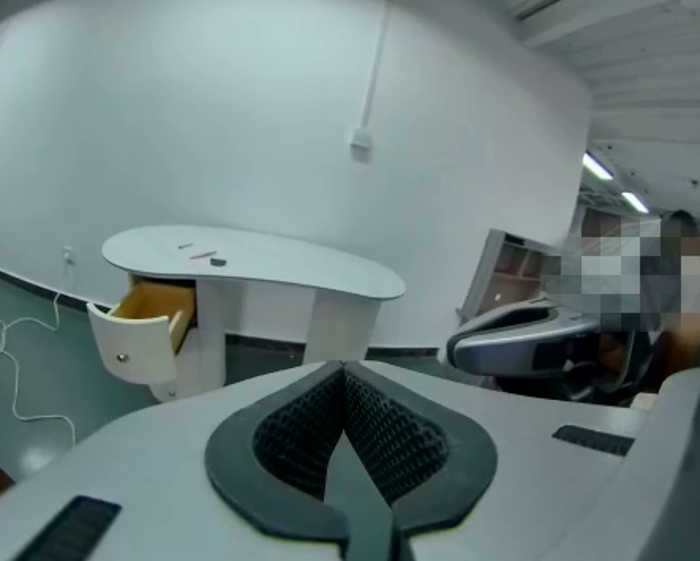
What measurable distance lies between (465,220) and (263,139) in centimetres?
126.7

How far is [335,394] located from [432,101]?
1486 millimetres

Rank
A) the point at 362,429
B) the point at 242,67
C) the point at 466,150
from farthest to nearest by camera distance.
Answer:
the point at 466,150 > the point at 242,67 > the point at 362,429

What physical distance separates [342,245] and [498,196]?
109.1 centimetres

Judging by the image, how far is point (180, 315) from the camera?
65.0cm

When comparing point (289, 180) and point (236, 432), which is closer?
point (236, 432)

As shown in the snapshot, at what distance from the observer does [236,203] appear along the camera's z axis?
109.6 cm

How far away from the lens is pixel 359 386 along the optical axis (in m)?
0.09

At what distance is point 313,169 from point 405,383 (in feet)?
3.94

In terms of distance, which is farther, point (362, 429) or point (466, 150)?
point (466, 150)

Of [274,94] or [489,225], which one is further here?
[489,225]

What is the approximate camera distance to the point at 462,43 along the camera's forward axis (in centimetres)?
93.4

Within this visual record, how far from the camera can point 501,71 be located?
1.04 m

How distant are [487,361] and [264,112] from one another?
50.47 inches

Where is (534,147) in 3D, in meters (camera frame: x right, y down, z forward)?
(1.332, -0.888, 1.301)

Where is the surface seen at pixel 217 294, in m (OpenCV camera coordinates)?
(-0.510, 0.066, 0.852)

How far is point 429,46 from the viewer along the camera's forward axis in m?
0.92

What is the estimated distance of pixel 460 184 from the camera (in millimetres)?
1298

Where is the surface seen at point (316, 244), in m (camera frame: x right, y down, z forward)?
(-0.178, -0.195, 1.265)

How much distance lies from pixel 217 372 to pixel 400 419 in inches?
46.98

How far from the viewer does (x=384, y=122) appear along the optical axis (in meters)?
1.08

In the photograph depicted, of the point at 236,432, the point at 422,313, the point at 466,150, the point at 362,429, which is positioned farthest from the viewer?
the point at 422,313

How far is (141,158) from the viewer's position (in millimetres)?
892
